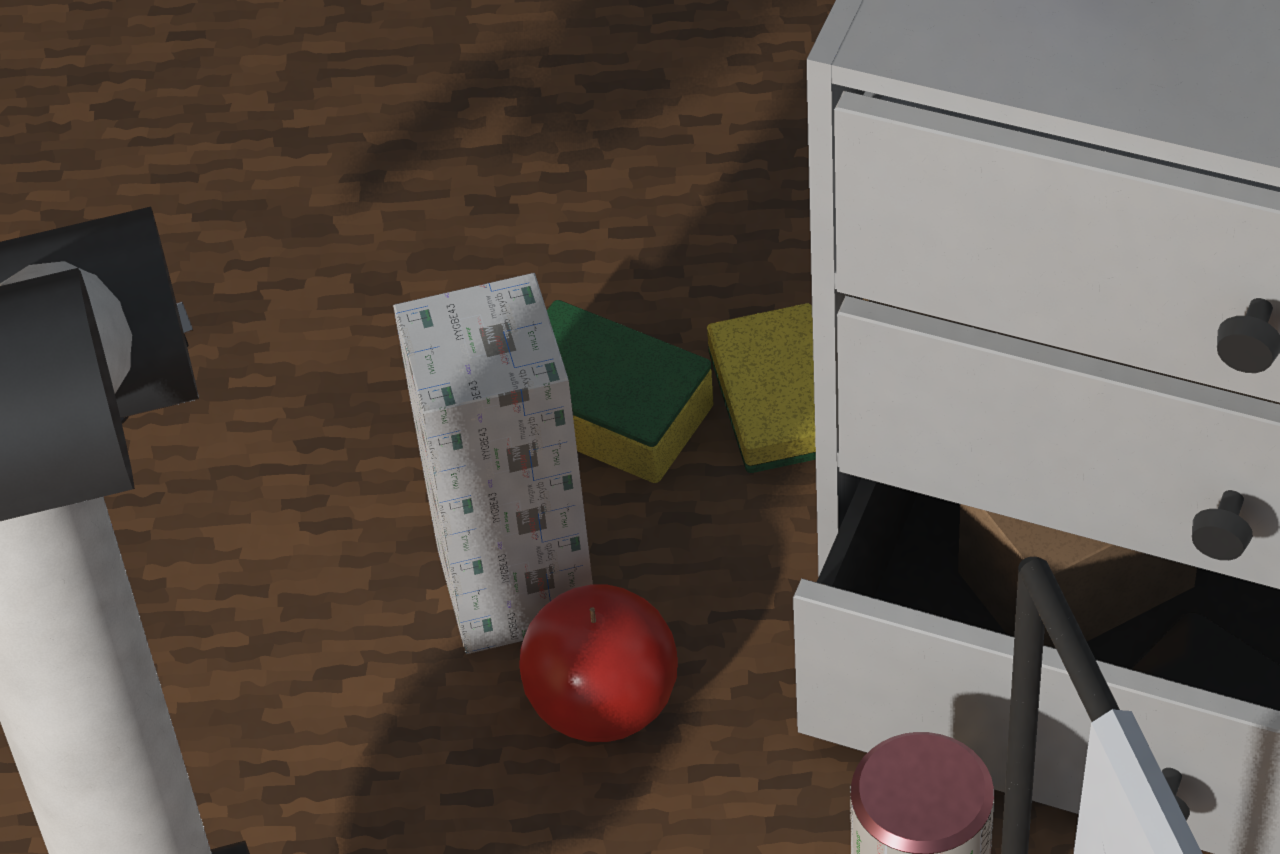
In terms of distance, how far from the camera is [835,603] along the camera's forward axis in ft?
4.909

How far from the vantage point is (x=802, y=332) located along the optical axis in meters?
1.745

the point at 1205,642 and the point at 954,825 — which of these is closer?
the point at 954,825

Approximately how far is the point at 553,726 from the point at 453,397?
19.4 centimetres

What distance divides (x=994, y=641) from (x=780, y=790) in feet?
0.550

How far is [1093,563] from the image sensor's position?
5.123 feet

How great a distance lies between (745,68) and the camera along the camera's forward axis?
1.913 meters

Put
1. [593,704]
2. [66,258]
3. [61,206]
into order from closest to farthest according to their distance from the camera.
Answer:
[66,258] → [593,704] → [61,206]

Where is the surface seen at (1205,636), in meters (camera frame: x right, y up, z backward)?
(0.290, -0.108, -1.603)

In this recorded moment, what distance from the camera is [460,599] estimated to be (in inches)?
63.45

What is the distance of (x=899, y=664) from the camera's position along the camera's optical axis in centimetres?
151.1

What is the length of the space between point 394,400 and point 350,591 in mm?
133

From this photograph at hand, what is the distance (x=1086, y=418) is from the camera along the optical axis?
142.7cm

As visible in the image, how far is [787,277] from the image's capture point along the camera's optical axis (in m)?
1.804

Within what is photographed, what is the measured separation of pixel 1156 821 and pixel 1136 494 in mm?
440

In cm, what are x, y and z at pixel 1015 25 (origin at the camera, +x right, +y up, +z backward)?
(16.1, 17.2, -133.9)

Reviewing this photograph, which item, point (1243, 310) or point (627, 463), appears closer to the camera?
point (1243, 310)
